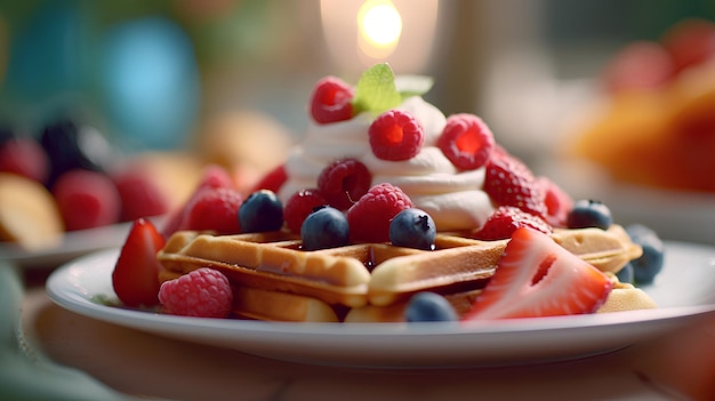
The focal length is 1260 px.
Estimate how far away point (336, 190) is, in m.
0.41
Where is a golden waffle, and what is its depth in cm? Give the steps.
Location: (360, 270)
Opposite edges: (161, 277), (637, 256)
Apparent size = √((637 - 161)² + (277 - 256)²) = 476 px
Real size ≈ 14.3 cm
Distance = focal length · real size / apparent size = 1260 · 14.3 / 476 = 37.9 cm
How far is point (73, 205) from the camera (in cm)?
60.0
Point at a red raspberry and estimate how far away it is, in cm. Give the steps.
Location: (509, 224)
Opposite edges: (474, 234), (543, 219)
Apparent size = √((543 - 474)² + (234 - 219)²) = 71 px
Real size ≈ 2.3 cm
Distance = focal length · real size / apparent size = 1260 · 2.3 / 71 = 40.8 cm
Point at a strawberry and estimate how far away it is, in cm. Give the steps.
Location: (539, 281)
Opposite edges: (484, 287), (607, 277)
Apparent size = √((607 - 484)² + (287 - 277)²) = 123 px
Real size ≈ 3.6 cm
Distance = focal length · real size / apparent size = 1260 · 3.6 / 123 = 36.9 cm
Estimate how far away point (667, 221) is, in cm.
60.4
